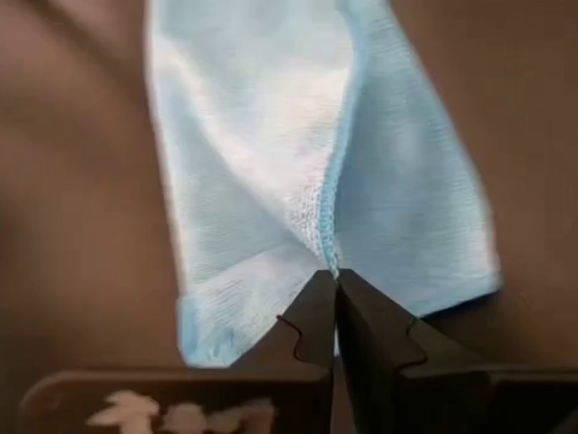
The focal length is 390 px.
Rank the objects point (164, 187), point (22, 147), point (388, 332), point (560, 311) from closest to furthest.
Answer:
1. point (388, 332)
2. point (560, 311)
3. point (164, 187)
4. point (22, 147)

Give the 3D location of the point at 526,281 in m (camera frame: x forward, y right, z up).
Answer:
(0.140, 0.087, -0.024)

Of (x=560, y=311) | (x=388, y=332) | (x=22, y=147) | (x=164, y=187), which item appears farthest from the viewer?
(x=22, y=147)

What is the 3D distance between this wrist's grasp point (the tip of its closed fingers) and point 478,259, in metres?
0.068

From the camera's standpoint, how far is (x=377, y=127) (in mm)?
169

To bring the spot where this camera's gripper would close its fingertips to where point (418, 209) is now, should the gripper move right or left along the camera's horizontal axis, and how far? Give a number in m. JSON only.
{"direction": "right", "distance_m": 0.039}

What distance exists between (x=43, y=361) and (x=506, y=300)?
0.853 feet

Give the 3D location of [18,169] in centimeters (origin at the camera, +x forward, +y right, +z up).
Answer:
(30.0, -20.7, 3.6)

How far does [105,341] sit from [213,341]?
8.8 centimetres

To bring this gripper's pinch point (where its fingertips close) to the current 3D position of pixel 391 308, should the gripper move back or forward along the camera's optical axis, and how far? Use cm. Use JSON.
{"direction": "back", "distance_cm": 3.1}

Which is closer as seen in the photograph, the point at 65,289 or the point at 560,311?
the point at 560,311

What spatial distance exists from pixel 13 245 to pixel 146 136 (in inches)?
5.27

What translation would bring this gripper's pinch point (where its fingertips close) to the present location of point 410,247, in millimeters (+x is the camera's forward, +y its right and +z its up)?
(42, 35, 7)

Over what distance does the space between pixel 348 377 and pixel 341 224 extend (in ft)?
0.266

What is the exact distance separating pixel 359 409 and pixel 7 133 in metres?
0.356

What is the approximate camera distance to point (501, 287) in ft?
0.469

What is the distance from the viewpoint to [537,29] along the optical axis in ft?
0.522

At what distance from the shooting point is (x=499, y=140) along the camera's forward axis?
15.6cm

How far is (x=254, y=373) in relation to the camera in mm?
35

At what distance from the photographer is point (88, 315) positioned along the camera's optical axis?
23.4 centimetres

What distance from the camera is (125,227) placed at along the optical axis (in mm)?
236

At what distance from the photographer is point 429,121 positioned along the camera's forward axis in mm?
163

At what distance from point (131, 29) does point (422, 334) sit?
296 mm

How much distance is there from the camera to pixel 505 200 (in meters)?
0.150

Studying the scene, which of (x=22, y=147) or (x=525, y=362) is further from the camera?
(x=22, y=147)

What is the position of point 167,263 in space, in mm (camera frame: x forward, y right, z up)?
(216, -66, -25)

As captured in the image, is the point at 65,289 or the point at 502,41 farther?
the point at 65,289
